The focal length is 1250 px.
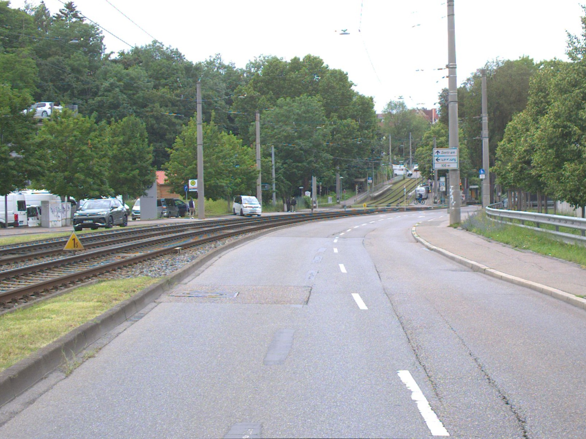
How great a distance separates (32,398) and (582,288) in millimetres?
12723

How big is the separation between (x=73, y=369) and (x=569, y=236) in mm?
25050

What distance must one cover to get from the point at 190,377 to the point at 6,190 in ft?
204

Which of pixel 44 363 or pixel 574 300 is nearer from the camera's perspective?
pixel 44 363

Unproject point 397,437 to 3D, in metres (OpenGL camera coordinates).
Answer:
(0.68, -1.41, -8.16)

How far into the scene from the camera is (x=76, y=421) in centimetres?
869

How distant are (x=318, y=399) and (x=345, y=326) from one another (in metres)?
5.53

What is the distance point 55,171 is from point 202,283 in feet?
170

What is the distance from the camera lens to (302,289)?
67.8ft

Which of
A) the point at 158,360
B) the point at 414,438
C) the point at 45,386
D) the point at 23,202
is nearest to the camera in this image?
the point at 414,438

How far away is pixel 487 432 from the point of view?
8400mm

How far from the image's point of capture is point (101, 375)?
1080cm

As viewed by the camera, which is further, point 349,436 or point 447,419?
point 447,419

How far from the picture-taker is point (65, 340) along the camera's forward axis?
12.0m

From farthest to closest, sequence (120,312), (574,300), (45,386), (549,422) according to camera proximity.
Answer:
(574,300) > (120,312) > (45,386) > (549,422)

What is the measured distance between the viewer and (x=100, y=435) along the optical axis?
26.9 ft

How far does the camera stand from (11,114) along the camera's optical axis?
230 feet

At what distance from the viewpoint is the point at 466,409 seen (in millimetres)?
9310

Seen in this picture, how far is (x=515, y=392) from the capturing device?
10.2 m

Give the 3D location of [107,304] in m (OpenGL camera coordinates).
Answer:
(-2.36, -1.08, -16.05)

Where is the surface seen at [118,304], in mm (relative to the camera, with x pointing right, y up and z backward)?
(-2217, -1074, -15997)

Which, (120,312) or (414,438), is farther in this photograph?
(120,312)

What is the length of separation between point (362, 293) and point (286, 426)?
1189 cm
